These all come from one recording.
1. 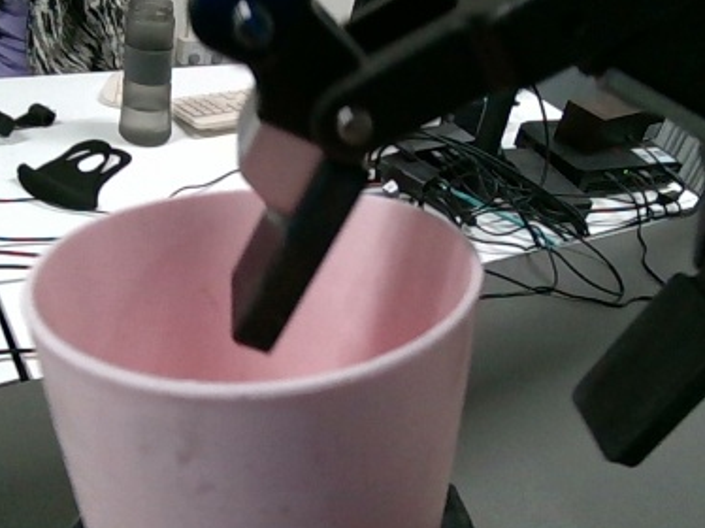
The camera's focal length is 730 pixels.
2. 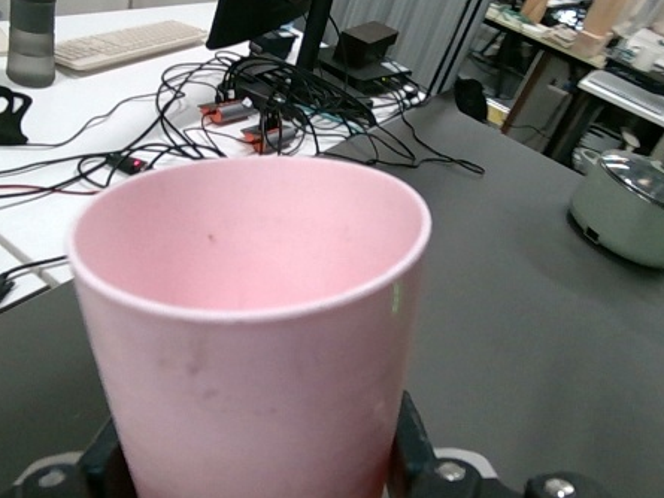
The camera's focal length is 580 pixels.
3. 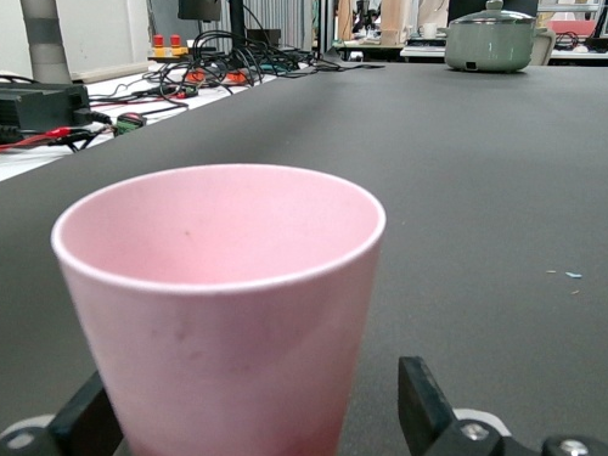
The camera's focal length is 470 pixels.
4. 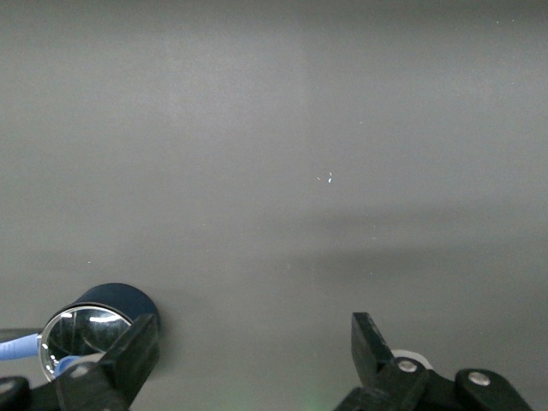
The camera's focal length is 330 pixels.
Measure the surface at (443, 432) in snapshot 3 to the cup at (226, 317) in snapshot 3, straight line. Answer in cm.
6.4 cm

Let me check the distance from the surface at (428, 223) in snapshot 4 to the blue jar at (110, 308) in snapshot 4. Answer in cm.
54.4 cm

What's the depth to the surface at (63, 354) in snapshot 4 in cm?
54.7 cm

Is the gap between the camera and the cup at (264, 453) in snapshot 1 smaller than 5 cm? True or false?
false

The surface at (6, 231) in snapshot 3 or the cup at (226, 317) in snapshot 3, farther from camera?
the surface at (6, 231) in snapshot 3

